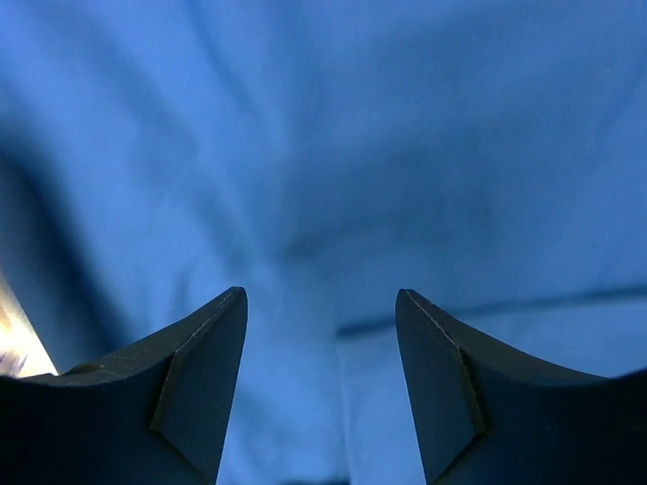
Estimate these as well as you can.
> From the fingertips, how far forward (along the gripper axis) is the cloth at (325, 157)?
About 0.050 m.
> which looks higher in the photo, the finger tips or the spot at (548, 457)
The finger tips.
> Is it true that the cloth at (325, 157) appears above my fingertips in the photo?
Yep.
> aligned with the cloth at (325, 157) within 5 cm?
Yep.
